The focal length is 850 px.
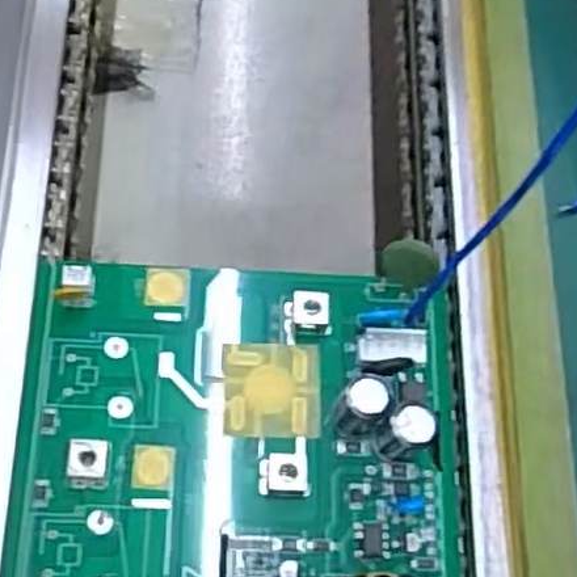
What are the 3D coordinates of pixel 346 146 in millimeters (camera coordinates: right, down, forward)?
(27, -65, 395)

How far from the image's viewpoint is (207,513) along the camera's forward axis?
0.750ft

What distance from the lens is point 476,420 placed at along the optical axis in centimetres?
24.1

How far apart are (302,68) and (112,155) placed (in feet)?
0.332

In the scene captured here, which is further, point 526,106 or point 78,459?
point 526,106

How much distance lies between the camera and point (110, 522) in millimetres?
225

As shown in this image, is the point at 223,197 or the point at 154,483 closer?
the point at 154,483

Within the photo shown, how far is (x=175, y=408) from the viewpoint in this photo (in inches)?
9.40

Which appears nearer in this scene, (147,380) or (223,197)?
(147,380)

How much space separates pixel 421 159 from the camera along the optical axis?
28.5 cm

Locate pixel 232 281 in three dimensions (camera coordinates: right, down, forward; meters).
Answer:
(-0.017, -0.002, 0.254)

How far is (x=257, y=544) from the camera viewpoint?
22.7 cm

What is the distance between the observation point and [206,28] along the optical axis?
41.4 centimetres

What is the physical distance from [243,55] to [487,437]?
0.803 ft

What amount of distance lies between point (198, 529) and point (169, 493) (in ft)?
0.041

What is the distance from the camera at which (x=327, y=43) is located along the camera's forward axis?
1.376 ft

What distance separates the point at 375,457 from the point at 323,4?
26.8 centimetres

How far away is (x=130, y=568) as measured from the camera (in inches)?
8.72

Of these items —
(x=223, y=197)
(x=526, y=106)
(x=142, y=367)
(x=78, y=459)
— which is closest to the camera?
(x=78, y=459)

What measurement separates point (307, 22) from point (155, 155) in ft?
0.349

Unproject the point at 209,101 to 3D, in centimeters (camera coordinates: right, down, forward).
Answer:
(-3.7, -8.7, 39.8)

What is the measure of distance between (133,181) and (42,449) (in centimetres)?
18.2

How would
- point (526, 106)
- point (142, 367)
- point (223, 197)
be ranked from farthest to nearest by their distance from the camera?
point (223, 197) → point (526, 106) → point (142, 367)
